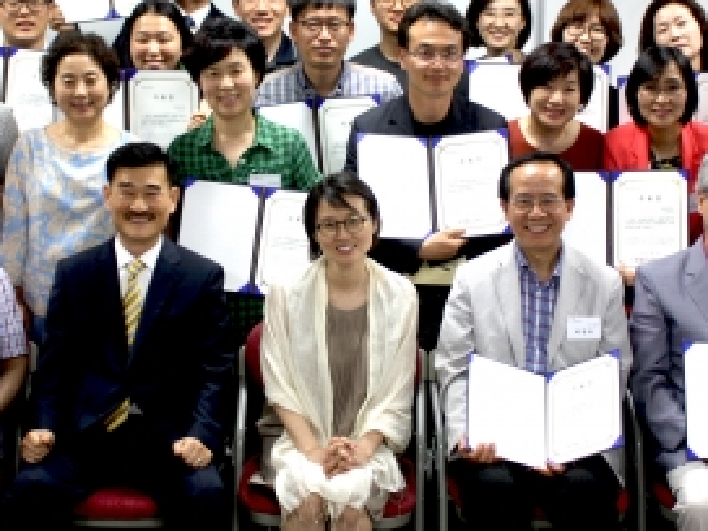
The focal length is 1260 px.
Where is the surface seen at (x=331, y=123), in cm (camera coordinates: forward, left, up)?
(445, 8, 50)

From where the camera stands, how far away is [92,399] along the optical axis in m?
3.77

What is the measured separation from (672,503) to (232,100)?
6.02 feet

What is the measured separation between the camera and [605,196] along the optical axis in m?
4.10

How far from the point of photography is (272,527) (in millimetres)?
3942

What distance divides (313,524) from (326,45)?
5.68ft

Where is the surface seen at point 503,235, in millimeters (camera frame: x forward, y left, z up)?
(4229, -499, 101)

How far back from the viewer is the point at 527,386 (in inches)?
147

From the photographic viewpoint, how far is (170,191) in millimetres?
3830

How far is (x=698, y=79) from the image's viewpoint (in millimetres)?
4783

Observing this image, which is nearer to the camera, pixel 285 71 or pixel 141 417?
pixel 141 417

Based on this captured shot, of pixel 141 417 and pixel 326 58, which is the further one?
pixel 326 58

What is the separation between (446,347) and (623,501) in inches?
26.6

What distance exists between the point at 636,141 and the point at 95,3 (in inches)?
103

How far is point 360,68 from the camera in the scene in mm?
4714

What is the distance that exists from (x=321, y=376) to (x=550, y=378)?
26.6 inches

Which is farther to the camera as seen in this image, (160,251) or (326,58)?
(326,58)

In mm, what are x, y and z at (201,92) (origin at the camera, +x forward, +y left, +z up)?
(4259, 518, 589)

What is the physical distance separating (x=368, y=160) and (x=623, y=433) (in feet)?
3.86

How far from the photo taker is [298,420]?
3.77 m

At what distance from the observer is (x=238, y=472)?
3.77 metres
